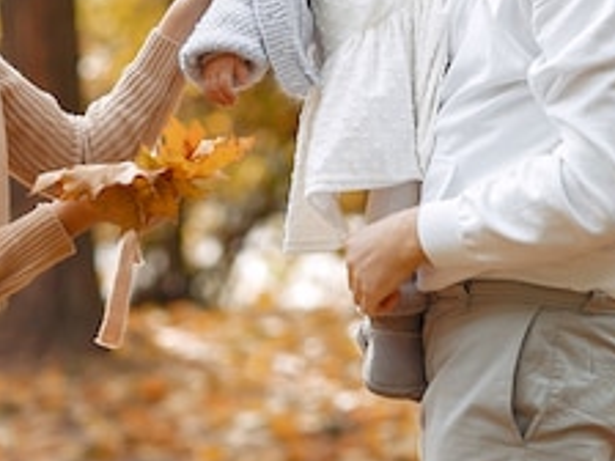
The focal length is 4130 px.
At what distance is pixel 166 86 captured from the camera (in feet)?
21.0

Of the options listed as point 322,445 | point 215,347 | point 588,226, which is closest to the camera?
point 588,226

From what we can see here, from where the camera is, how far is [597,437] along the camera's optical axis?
5473 millimetres

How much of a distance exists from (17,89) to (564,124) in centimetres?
135

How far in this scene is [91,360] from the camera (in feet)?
47.9

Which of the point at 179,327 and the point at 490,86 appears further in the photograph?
the point at 179,327

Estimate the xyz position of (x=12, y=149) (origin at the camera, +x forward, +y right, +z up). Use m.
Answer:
(6.29, -0.45, 0.12)

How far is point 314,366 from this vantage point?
1512cm

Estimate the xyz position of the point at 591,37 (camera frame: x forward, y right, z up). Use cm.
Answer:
(510, 35, 24)

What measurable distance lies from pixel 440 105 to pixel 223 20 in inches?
13.1

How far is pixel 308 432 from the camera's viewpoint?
44.2ft

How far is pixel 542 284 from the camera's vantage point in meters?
5.43

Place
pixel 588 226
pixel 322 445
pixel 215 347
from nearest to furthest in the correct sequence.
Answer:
pixel 588 226 < pixel 322 445 < pixel 215 347

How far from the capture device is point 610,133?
5085 millimetres

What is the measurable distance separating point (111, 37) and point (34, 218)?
1202cm

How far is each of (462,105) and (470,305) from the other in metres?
0.27

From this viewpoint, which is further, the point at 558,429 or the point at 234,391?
the point at 234,391

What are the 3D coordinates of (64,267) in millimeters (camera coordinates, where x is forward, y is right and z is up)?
(14418, -846, -129)

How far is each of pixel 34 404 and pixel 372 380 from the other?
26.9ft

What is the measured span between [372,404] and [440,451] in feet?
28.0

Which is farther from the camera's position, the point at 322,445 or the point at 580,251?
the point at 322,445

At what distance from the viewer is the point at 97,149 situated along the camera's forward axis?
6321 millimetres

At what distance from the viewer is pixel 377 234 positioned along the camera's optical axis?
5.36m
